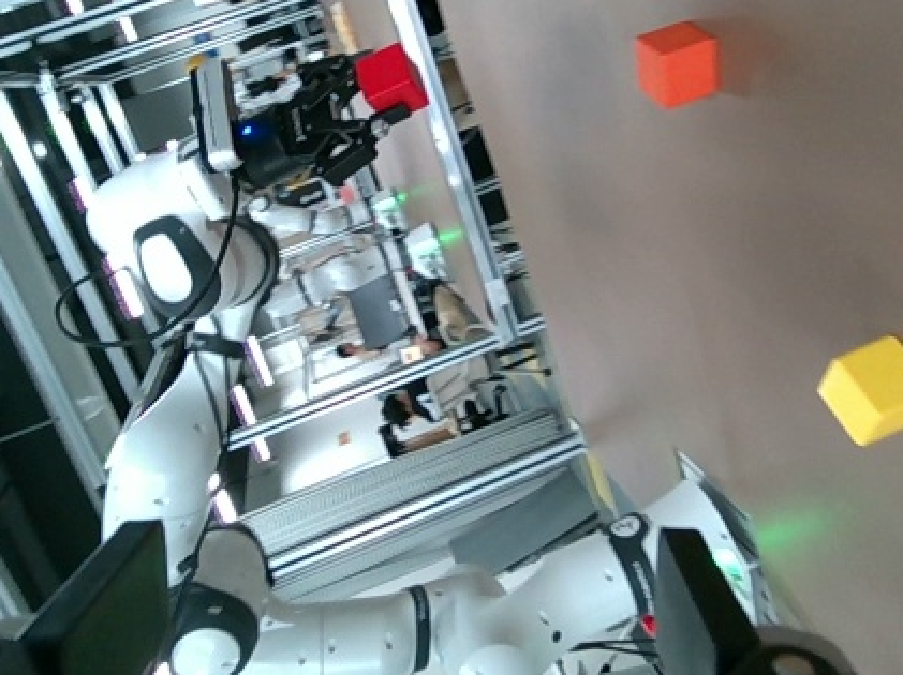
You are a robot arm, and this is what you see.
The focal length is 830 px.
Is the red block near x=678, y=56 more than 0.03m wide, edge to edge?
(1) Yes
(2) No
1
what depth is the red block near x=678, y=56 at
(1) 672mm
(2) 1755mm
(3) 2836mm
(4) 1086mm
1
